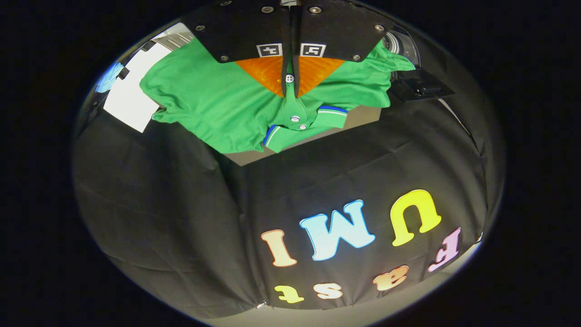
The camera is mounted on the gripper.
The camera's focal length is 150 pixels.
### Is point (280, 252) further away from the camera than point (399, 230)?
yes

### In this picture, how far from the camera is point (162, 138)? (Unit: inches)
26.9 in

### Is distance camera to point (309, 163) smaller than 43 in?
yes

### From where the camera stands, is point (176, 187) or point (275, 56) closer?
point (275, 56)

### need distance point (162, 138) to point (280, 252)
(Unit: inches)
41.8 in

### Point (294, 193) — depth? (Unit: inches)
31.4 in

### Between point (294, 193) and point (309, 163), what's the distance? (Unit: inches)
8.6 in

